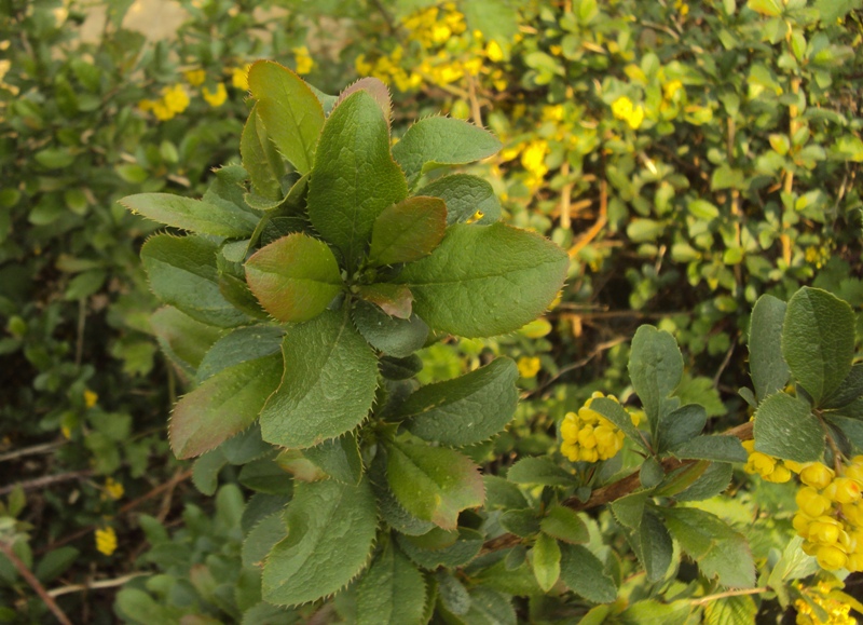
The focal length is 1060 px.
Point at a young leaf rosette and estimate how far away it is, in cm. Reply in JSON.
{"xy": [343, 329], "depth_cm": 24.4}
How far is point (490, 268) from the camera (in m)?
0.232
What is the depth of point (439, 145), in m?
0.244
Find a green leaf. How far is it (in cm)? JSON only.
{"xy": [354, 177], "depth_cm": 23.3}
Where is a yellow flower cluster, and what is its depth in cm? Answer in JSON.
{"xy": [591, 434], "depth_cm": 27.6}
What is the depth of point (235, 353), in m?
0.255
